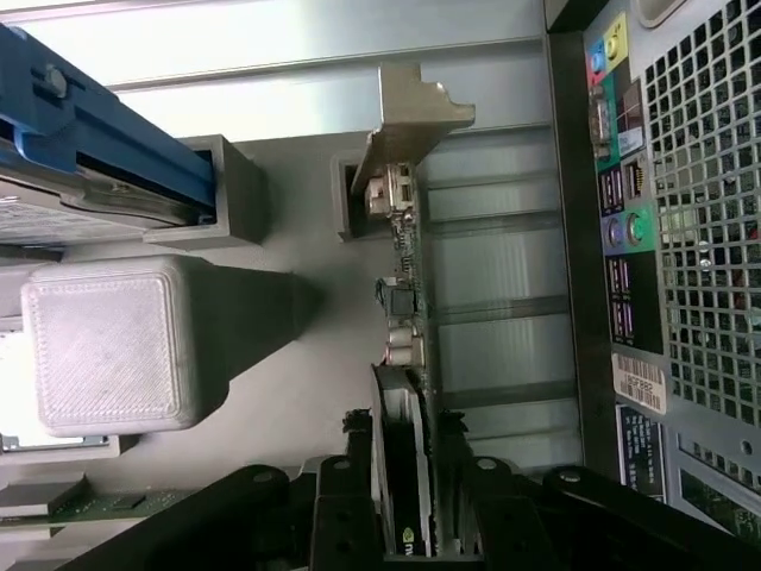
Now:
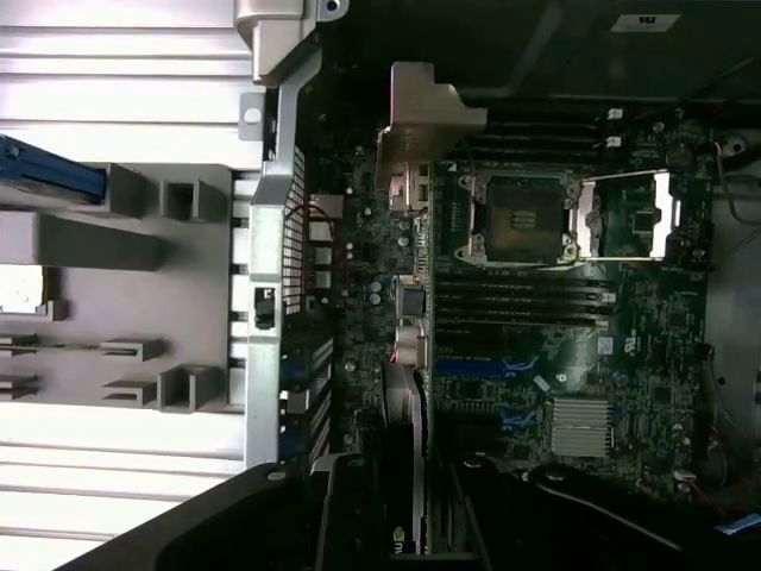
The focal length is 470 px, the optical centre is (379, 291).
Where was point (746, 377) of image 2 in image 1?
out of view
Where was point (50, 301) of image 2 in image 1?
hidden
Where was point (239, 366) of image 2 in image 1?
hidden
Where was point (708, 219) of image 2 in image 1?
out of view
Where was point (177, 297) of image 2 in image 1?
[345, 381]
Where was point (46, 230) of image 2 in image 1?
[200, 306]
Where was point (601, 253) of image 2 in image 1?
out of view
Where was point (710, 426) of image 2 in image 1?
out of view
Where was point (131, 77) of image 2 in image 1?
out of view
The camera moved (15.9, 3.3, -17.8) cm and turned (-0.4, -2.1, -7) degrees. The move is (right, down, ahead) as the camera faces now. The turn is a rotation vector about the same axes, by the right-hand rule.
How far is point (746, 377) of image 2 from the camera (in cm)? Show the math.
Same point in image 1: out of view, so can't triangulate
Depth ≈ 37.1 cm
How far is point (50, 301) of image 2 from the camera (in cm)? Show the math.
Same point in image 1: hidden, so can't triangulate
Depth ≈ 39.0 cm
